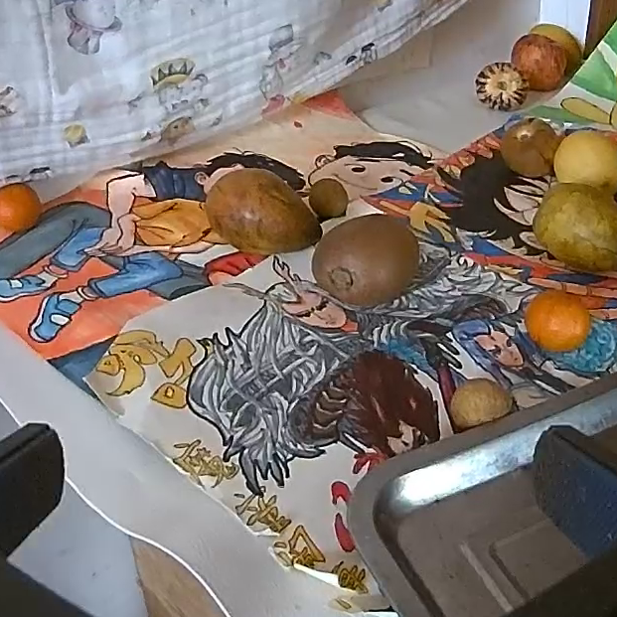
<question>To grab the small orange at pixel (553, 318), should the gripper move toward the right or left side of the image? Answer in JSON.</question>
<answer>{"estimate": "right"}</answer>
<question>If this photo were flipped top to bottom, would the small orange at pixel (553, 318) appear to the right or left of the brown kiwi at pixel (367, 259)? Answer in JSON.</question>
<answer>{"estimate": "right"}</answer>
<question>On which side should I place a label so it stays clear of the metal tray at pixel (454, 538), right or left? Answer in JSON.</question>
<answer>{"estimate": "left"}</answer>
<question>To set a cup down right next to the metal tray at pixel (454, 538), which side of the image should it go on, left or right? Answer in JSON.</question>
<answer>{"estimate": "right"}</answer>
